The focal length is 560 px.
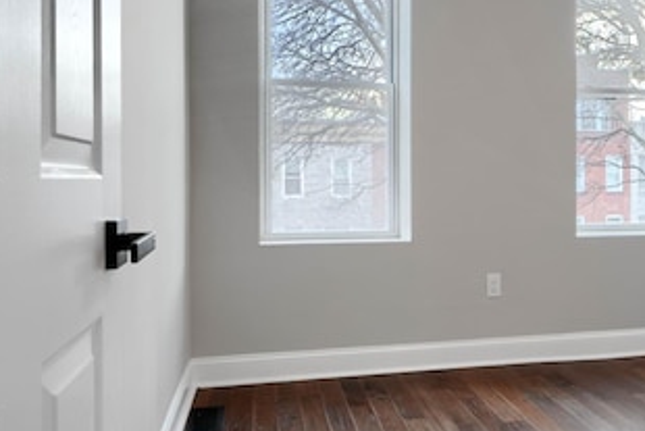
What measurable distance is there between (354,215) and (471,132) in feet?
2.57

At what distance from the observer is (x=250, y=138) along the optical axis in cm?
288

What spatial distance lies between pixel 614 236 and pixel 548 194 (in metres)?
0.49

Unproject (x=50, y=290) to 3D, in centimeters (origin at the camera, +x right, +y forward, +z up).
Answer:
(-29, 67, -8)

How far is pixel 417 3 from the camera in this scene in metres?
2.86

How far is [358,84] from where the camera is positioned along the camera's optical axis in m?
3.04

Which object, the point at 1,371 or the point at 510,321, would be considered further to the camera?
the point at 510,321

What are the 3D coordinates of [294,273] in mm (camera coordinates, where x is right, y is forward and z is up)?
(-120, 2957, -282)

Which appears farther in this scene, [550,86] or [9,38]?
[550,86]

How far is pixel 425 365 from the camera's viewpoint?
302cm

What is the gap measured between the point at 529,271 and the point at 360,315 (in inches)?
37.9

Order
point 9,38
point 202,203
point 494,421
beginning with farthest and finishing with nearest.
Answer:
point 202,203, point 494,421, point 9,38

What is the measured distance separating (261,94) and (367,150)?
2.12ft

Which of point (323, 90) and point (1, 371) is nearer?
point (1, 371)

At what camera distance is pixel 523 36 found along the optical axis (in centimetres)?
294

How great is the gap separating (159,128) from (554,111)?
2121 millimetres

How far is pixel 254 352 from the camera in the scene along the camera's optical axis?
2963mm

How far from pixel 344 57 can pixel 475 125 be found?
2.66ft

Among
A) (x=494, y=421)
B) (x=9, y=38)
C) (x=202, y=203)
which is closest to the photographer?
(x=9, y=38)

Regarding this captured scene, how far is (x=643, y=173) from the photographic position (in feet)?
10.9

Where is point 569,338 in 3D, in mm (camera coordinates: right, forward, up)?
(1397, 3094, -679)

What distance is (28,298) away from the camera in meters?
0.61

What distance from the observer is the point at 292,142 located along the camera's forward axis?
3059 millimetres
